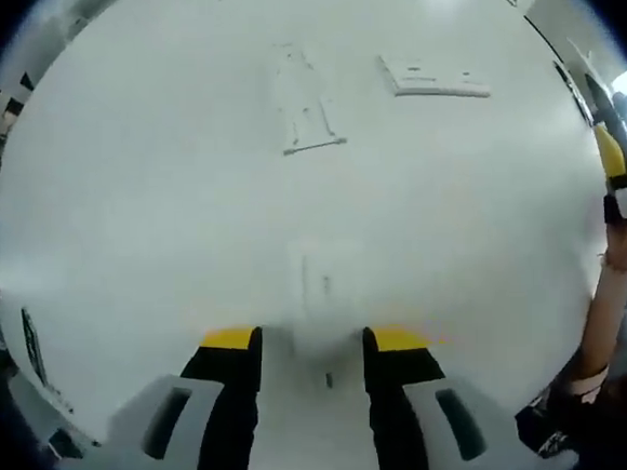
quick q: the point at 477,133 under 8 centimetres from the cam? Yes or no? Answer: No.
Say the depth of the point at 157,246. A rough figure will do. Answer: Roughly 12 centimetres from the viewpoint.
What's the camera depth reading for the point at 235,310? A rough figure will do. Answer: I'd estimate 12 centimetres.
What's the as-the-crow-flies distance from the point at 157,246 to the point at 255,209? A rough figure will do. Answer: Around 7 centimetres, point to point.
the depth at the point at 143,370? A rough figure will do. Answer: Its depth is about 11 centimetres.
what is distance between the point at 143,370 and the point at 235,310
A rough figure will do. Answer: My estimate is 10 centimetres.
